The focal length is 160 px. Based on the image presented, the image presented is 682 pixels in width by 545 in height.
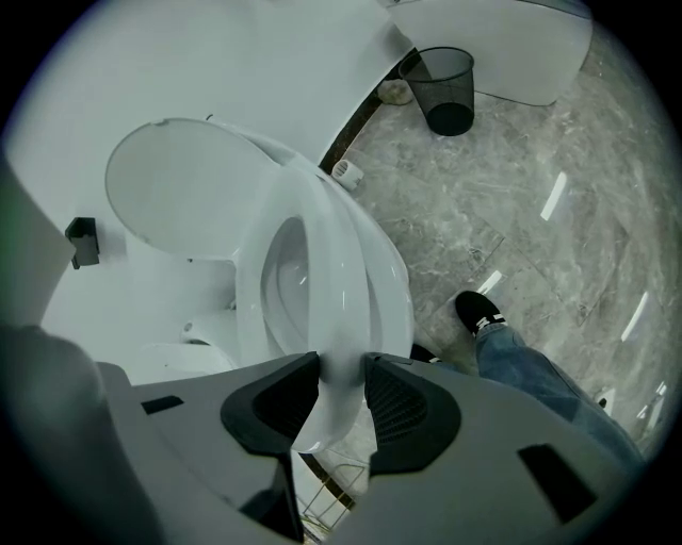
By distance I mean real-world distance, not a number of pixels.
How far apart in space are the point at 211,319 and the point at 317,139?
3.262ft

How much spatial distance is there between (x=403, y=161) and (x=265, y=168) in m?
0.53

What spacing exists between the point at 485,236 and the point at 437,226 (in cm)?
15.9

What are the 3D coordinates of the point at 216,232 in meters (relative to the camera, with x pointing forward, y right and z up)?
(0.357, -0.339, 0.115)

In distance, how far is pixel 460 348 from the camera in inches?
17.03

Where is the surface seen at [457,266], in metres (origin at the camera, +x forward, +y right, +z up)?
(0.451, 0.366, 0.028)

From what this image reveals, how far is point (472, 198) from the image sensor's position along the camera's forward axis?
15.91 inches

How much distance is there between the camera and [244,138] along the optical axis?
0.25m

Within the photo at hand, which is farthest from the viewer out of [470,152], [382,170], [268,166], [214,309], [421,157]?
[214,309]

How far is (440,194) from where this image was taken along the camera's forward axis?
1.550 feet

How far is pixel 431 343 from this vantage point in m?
0.50

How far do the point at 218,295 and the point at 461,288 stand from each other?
49.80 inches

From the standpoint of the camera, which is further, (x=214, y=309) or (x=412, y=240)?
(x=214, y=309)

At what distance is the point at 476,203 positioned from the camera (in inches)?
15.64

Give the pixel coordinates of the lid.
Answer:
[181, 192]

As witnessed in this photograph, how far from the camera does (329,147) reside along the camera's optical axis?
2.197 feet

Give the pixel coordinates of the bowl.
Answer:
(388,286)

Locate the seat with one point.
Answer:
(329, 276)

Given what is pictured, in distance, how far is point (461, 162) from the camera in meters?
0.41

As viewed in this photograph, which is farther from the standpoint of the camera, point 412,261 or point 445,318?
point 412,261
